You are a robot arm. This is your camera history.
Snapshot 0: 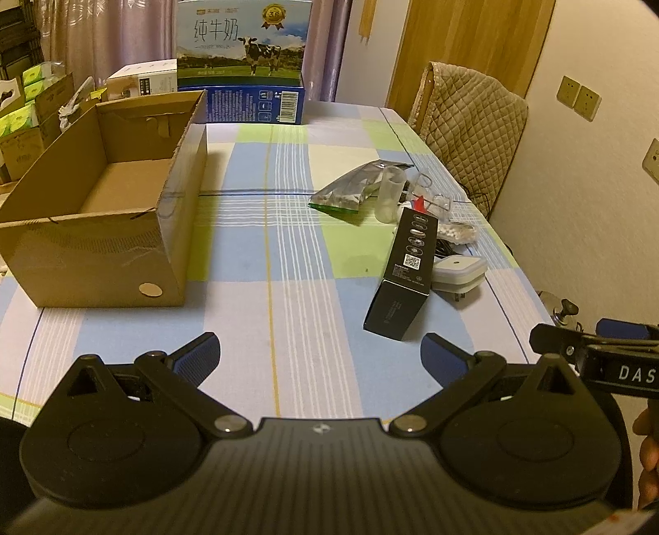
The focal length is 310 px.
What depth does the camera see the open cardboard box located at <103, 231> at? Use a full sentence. The estimated depth of the open cardboard box located at <103, 231> from the camera is 0.207 meters.
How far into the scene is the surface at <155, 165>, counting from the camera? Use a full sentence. The image puts the surface at <155, 165> at a depth of 0.472 meters.
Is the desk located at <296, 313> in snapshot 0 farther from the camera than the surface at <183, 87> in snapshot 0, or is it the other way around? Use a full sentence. Of the pair the desk located at <296, 313> in snapshot 0 and the surface at <183, 87> in snapshot 0, the one farther out is the surface at <183, 87> in snapshot 0.
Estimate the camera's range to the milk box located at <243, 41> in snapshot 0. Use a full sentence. Along the camera's viewing axis, the milk box located at <243, 41> in snapshot 0 is 0.488 meters out.
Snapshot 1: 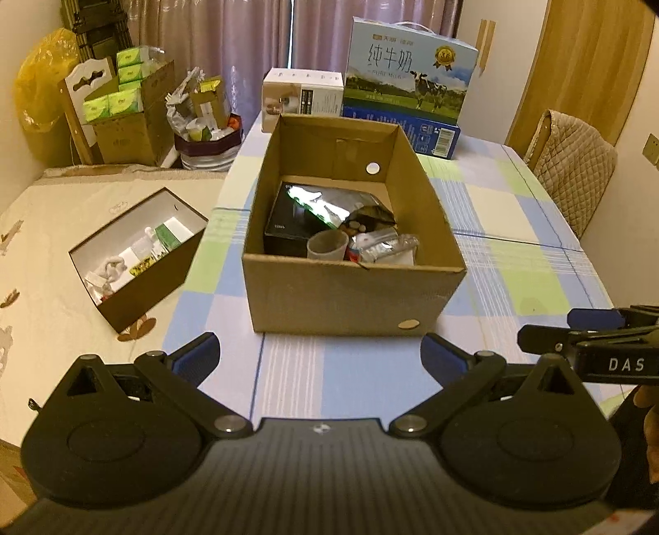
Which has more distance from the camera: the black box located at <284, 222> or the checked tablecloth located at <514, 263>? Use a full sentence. Depth comparison of the checked tablecloth located at <514, 263> and the black box located at <284, 222>: the farther is the checked tablecloth.
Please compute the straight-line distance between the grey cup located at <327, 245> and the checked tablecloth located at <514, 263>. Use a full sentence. The grey cup located at <327, 245> and the checked tablecloth located at <514, 263> sit about 0.354 meters from each other.
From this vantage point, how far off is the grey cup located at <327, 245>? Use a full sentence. From the lens, the grey cup located at <327, 245> is about 0.370 meters away.
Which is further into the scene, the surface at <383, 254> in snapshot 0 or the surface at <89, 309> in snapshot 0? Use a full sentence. Of the surface at <383, 254> in snapshot 0 and the surface at <89, 309> in snapshot 0, the one sitting further away is the surface at <383, 254> in snapshot 0.
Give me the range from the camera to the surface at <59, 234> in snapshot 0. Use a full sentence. The surface at <59, 234> in snapshot 0 sits 0.195 meters from the camera.
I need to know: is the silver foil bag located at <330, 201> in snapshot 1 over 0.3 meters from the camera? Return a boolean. true
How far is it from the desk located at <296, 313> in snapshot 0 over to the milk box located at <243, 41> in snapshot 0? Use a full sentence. Going straight from the desk located at <296, 313> in snapshot 0 to the milk box located at <243, 41> in snapshot 0 covers 0.538 meters.
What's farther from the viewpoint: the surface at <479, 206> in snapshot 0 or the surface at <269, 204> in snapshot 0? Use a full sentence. As for the surface at <479, 206> in snapshot 0 and the surface at <269, 204> in snapshot 0, the farther away is the surface at <479, 206> in snapshot 0.
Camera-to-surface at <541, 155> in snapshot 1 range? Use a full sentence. The depth of the surface at <541, 155> in snapshot 1 is 0.752 meters.
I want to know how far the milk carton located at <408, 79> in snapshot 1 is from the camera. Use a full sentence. The camera sees the milk carton located at <408, 79> in snapshot 1 at a depth of 0.552 meters.
